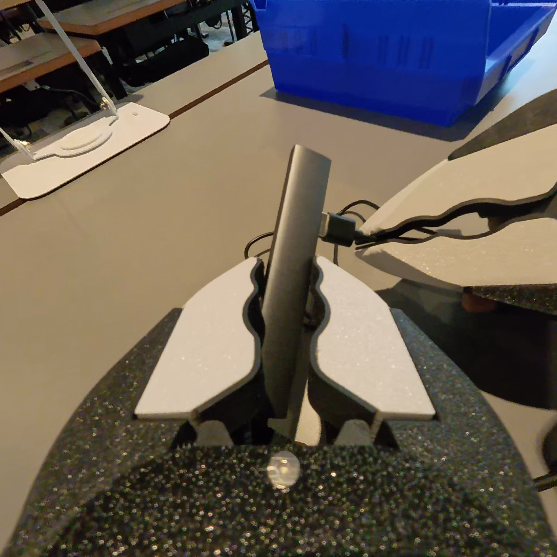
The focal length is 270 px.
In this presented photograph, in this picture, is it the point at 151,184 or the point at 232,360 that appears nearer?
the point at 232,360

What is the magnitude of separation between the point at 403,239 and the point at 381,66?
0.872 feet

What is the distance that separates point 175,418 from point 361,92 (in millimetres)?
396

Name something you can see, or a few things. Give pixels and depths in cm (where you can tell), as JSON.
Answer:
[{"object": "thin black cable", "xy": [424, 230]}, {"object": "grey table", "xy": [102, 277], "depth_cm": 24.9}, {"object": "blue plastic bin", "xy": [383, 48], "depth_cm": 28.3}, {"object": "black usb plug", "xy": [339, 229], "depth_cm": 13.5}, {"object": "dark grey usb hub", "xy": [304, 203], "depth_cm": 13.1}]

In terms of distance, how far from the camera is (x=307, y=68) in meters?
0.363

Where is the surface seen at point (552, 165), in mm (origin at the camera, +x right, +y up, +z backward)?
(107, 44, -104)

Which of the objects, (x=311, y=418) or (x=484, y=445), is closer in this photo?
(x=484, y=445)

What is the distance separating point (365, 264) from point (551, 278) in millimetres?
113

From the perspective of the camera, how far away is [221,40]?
140.06 inches

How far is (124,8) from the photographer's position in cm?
135.2

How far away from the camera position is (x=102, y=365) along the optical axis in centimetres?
19.6

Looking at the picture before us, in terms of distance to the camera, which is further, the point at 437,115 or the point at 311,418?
the point at 437,115

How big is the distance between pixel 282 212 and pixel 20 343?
240 millimetres

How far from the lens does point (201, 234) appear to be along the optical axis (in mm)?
261

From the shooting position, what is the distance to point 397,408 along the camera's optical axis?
0.063 metres

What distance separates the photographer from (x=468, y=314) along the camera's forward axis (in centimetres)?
17.1

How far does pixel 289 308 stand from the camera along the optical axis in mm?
123

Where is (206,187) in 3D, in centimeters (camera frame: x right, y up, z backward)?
(-7.9, 9.9, -30.5)
